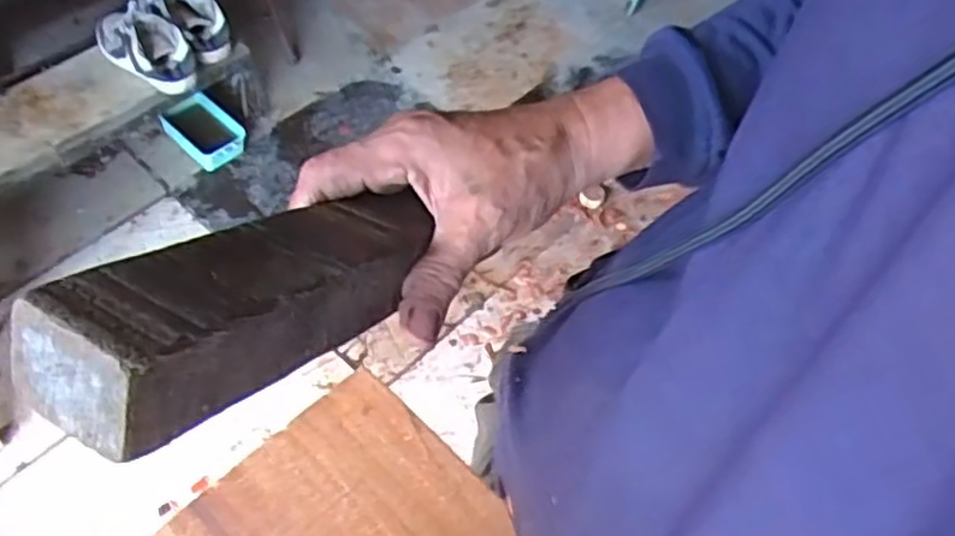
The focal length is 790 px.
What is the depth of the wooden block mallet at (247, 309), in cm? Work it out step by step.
Endpoints: (13, 378), (433, 229)
Actual span ≈ 17.8 cm
Span in pixels = sqrt((433 - 13)^2 + (378 - 229)^2) = 446 px
Distance = focal length * actual span / span in pixels = 790 * 17.8 / 446 = 31.5 cm
